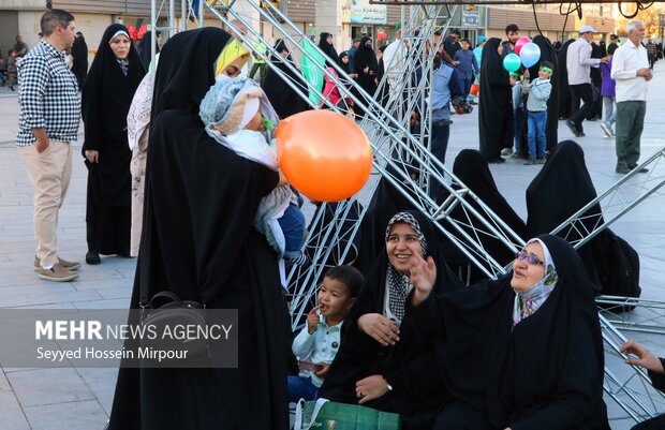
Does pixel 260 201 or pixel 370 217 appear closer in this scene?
pixel 260 201

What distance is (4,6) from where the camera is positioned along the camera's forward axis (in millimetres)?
31391

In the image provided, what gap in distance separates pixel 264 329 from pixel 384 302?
42.3 inches

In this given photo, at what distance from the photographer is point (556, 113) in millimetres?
12938

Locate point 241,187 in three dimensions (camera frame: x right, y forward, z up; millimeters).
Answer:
(-293, 2986, 90)

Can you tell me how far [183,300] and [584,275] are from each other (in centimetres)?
151

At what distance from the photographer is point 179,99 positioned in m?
3.27

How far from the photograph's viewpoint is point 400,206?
18.8 feet

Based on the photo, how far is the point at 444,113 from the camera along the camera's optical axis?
10.2 m

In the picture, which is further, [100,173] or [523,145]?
[523,145]

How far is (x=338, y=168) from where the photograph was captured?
3043 millimetres

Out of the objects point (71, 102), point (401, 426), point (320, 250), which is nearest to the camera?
point (401, 426)

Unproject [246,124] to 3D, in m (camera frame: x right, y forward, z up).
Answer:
(-0.29, 3.11, 0.30)

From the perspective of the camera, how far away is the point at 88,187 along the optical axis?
7.21 meters

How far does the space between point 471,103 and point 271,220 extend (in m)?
19.2

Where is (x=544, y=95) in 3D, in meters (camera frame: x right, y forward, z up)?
(2.76, 12.04, 1.55)

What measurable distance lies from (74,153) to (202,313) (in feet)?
36.3

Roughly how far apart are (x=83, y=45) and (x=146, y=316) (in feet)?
52.7

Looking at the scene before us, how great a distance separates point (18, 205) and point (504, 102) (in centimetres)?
682

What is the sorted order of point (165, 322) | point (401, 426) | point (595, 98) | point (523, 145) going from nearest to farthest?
point (165, 322), point (401, 426), point (523, 145), point (595, 98)

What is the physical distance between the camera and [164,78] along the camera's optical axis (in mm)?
3438

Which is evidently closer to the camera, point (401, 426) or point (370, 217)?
point (401, 426)

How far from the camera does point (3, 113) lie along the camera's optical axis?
20406mm
